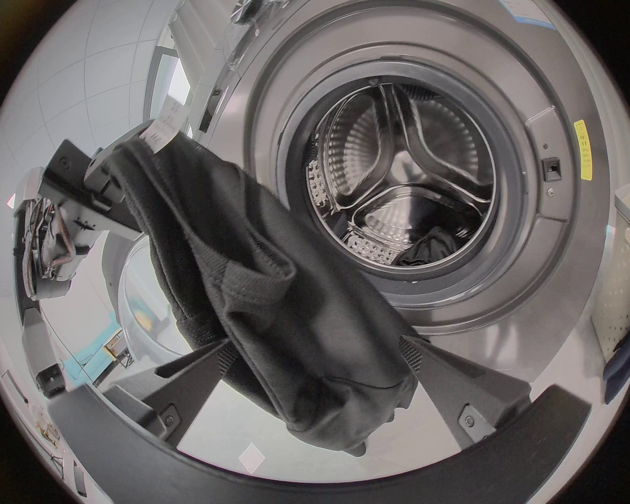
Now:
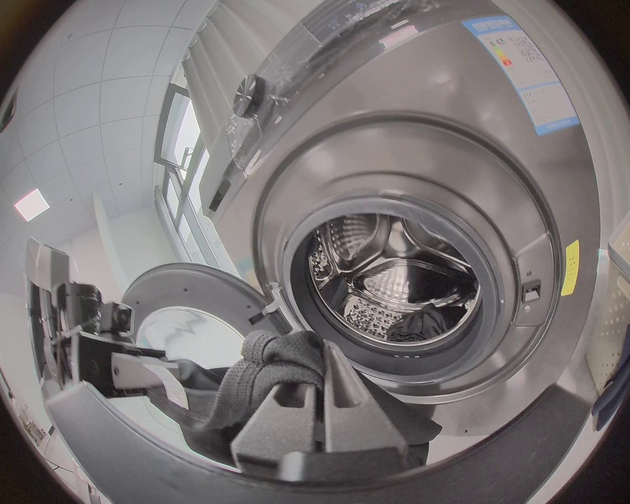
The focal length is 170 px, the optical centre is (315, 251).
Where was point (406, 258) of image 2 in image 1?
[409, 186]
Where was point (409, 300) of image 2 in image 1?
[413, 238]
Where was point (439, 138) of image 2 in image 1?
[431, 15]
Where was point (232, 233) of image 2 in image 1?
[222, 149]
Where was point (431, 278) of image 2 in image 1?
[437, 210]
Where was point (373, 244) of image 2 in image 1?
[375, 174]
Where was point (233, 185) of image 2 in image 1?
[226, 91]
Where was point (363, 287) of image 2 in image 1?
[364, 224]
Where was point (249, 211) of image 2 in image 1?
[242, 114]
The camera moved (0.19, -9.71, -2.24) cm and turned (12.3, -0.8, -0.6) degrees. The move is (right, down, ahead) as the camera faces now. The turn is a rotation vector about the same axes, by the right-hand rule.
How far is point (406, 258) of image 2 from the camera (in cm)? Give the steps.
Match in image 1: (409, 186)
Lens distortion: too large to triangulate
Estimated depth: about 43.9 cm
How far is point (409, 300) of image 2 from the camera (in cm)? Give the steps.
Match in image 1: (413, 238)
Lens distortion: too large to triangulate
Estimated depth: about 51.4 cm
